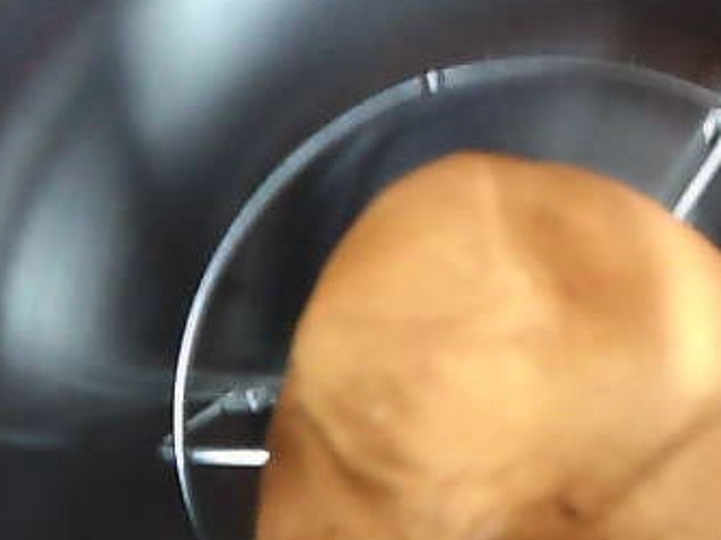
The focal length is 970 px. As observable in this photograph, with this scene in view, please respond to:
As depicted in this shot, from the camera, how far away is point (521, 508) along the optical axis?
83 mm

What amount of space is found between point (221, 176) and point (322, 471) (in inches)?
3.62

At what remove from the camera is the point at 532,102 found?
6.65 inches

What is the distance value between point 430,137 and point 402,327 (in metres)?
0.08

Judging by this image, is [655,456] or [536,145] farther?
[536,145]

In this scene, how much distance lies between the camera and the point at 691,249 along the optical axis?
0.10m

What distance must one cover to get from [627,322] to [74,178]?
103 mm

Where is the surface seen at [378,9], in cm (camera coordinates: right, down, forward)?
(0.3, -4.1, 15.9)

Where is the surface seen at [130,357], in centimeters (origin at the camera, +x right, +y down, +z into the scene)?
(-4.0, 1.6, 17.5)

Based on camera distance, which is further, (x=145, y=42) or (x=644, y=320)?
(x=145, y=42)

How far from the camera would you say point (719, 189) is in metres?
0.16

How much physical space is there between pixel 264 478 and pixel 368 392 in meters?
0.01

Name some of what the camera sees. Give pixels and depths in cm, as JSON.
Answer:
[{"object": "potato", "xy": [517, 536], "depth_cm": 8.3}]

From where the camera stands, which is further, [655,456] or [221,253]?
[221,253]

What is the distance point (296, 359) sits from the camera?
3.85 inches

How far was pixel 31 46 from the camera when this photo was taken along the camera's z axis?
0.15m

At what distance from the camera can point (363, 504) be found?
0.287ft

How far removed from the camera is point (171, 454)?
0.18 metres
